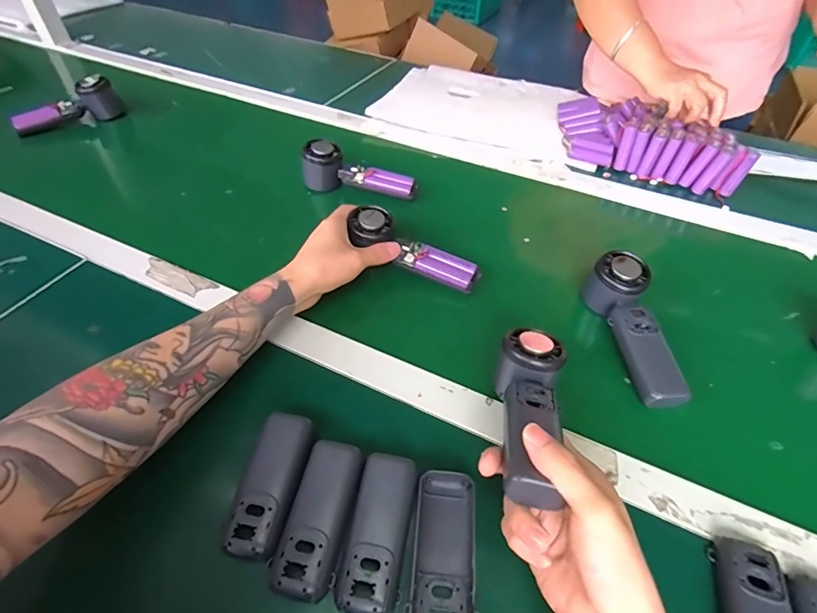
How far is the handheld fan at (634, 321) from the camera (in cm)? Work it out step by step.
Endpoints: (607, 251), (658, 408)
Real span ~ 16.4 cm
Apparent span = sqrt((658 - 607)**2 + (408 - 251)**2) = 165 px
Focal length ~ 440 px
Distance from the camera = focal length * real span / apparent span = 440 * 16.4 / 165 = 43.7 cm
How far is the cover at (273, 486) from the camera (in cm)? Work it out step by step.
Endpoints: (295, 415), (242, 558)
Real span ~ 11.7 cm
Apparent span = sqrt((295 - 242)**2 + (558 - 415)**2) = 153 px
Distance from the camera = focal length * real span / apparent span = 440 * 11.7 / 153 = 33.6 cm
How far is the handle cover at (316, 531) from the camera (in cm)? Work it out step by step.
Endpoints: (339, 443), (293, 598)
Real span ~ 12.0 cm
Apparent span = sqrt((339 - 293)**2 + (598 - 443)**2) = 162 px
Distance from the camera = focal length * real span / apparent span = 440 * 12.0 / 162 = 32.6 cm
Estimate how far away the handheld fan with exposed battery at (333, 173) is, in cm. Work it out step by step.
Endpoints: (302, 170), (414, 179)
Real span ~ 16.1 cm
Apparent span = sqrt((414 - 302)**2 + (179 - 170)**2) = 112 px
Distance from the camera = focal length * real span / apparent span = 440 * 16.1 / 112 = 63.3 cm
